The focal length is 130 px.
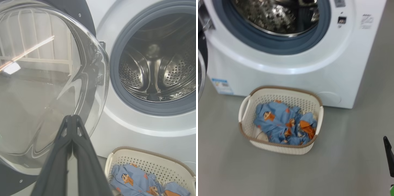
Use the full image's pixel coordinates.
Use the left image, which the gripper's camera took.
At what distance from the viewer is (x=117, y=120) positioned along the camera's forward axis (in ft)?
1.722

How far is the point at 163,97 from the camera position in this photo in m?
0.501

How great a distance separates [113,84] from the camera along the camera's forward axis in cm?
46.4

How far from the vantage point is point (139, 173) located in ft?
1.799

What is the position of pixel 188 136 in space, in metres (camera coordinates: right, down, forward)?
(0.291, 0.126, 0.487)

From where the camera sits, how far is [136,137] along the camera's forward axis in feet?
1.766

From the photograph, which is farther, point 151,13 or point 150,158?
point 150,158

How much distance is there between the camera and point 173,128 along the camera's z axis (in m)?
0.502

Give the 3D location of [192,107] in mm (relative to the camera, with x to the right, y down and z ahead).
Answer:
(284, 29, 455)

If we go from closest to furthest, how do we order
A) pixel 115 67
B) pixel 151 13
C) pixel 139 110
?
pixel 151 13
pixel 115 67
pixel 139 110

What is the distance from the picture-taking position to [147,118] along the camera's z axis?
0.508m

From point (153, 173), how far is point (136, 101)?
1.006 ft

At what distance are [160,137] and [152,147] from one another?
0.187 feet

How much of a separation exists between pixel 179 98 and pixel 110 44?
27.9cm

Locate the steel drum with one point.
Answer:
[168, 65]

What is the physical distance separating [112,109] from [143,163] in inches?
10.02

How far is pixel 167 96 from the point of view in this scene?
0.493 m

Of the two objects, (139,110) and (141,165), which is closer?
(139,110)
